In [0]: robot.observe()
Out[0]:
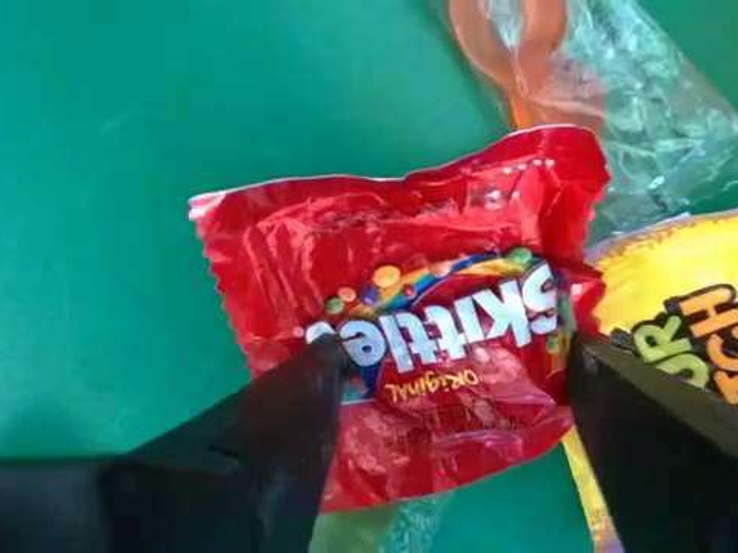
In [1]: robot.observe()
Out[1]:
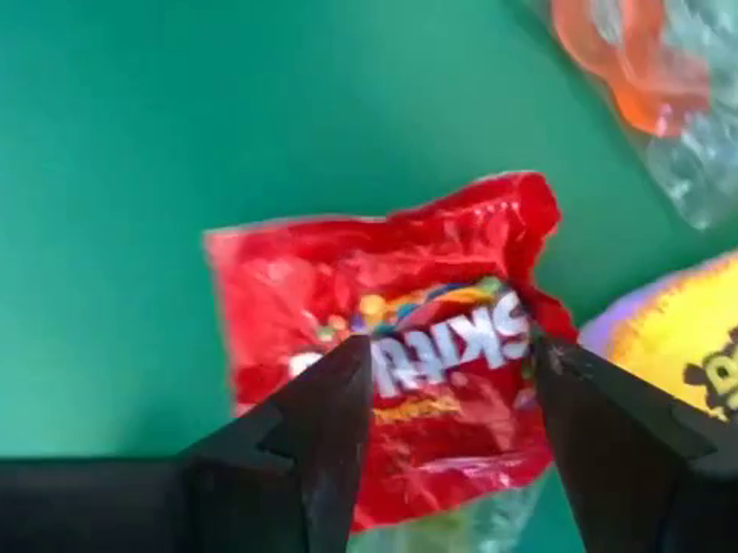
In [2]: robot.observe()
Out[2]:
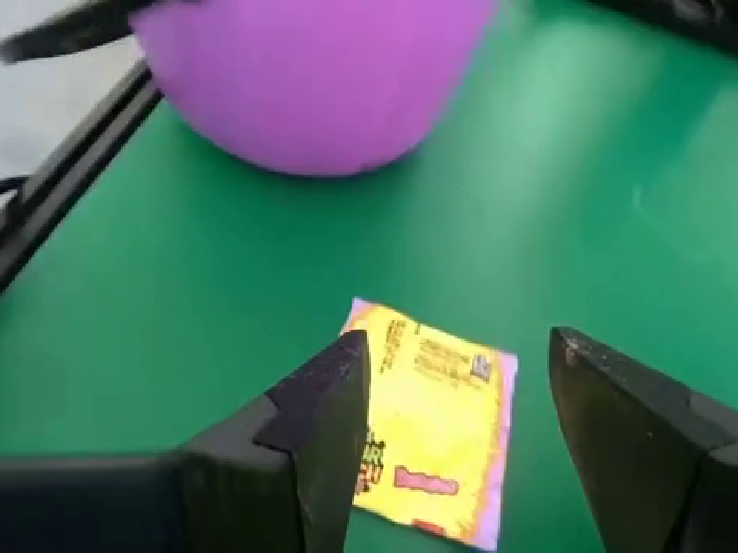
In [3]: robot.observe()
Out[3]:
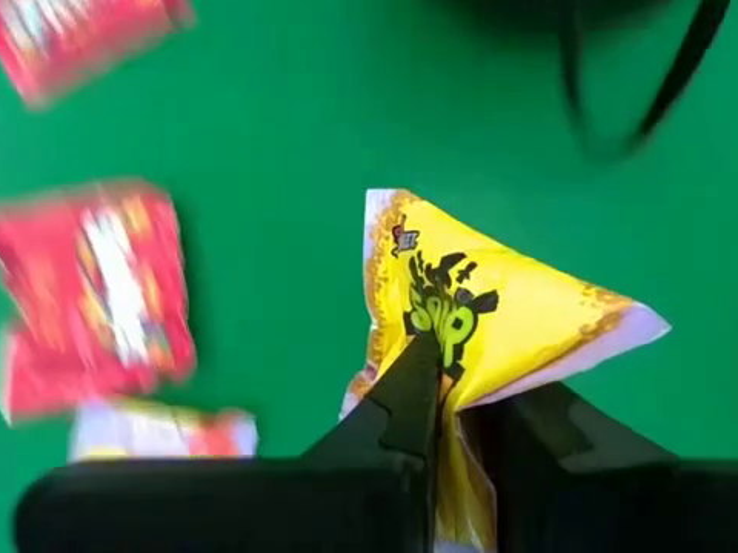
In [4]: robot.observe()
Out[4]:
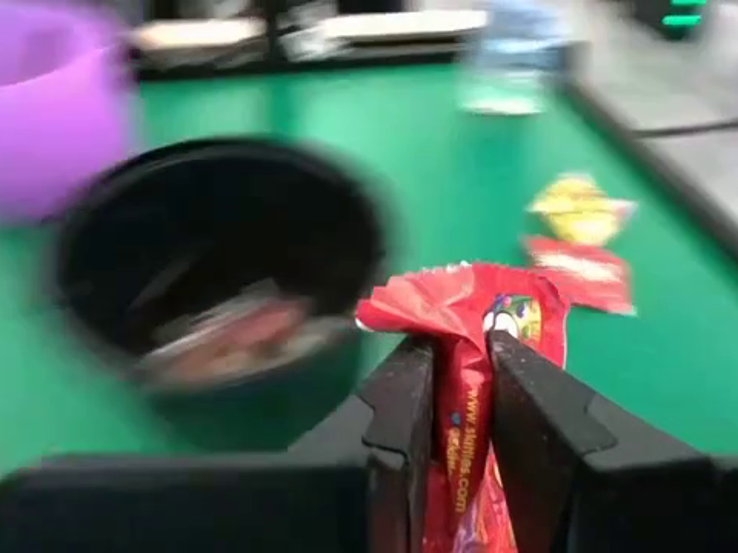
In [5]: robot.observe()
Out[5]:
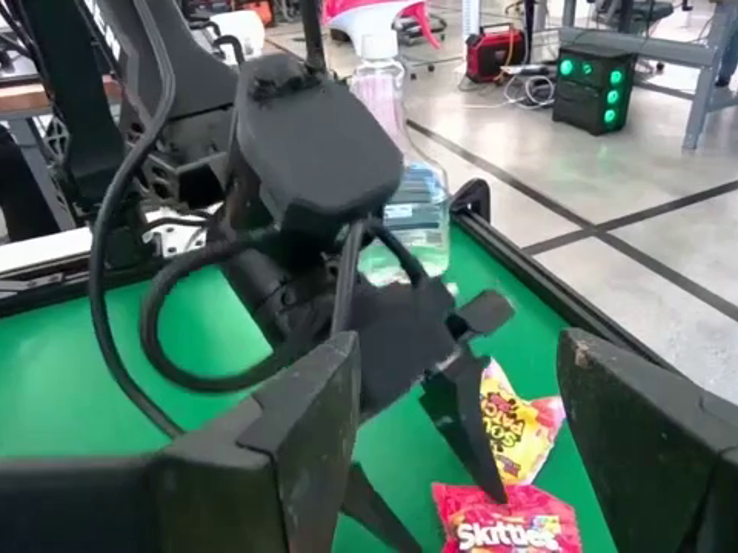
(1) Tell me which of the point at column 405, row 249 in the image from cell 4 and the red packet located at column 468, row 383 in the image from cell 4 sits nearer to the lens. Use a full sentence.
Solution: The red packet located at column 468, row 383 in the image from cell 4 is in front.
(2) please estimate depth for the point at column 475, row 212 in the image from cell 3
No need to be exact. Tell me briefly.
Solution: Close to 22 centimetres.
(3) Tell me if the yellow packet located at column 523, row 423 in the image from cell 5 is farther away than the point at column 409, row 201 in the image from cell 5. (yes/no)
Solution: No.
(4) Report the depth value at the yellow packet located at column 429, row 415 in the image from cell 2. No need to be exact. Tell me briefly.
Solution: The depth is 20 centimetres.
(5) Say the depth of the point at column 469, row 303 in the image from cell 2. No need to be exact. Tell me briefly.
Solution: Around 23 centimetres.
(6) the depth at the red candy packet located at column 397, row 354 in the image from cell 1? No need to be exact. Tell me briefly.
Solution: Looks like 11 centimetres.
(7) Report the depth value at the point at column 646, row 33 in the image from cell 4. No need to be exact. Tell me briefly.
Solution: Approximately 296 centimetres.
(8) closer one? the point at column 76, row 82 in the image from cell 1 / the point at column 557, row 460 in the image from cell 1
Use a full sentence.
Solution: The point at column 557, row 460 in the image from cell 1 is closest.
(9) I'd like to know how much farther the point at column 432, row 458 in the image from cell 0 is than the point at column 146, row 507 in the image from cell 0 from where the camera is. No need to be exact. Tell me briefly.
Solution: I'd say 6 centimetres.
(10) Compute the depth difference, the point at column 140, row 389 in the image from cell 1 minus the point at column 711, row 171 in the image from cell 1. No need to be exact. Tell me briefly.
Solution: It's 2 centimetres deeper.
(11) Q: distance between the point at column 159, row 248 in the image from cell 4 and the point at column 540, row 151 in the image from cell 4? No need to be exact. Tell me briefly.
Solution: My estimate is 41 centimetres.
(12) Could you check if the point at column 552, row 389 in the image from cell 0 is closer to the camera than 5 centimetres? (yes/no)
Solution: No.
